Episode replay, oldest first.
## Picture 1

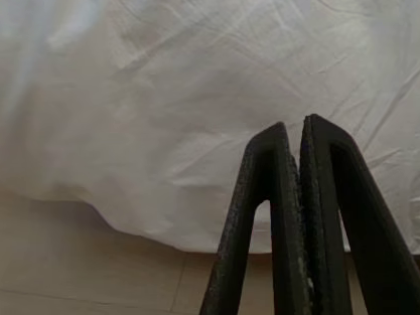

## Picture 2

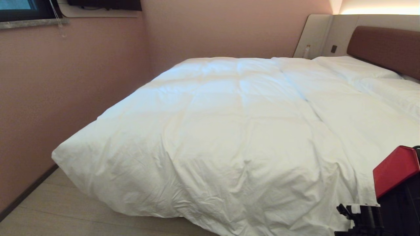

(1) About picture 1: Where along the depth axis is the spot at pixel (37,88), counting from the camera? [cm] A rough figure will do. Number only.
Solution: 63
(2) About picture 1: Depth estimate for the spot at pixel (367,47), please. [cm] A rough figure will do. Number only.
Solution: 54
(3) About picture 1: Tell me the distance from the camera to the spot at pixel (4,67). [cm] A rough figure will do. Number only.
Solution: 63
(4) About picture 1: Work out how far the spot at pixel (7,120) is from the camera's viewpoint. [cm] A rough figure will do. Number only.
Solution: 68
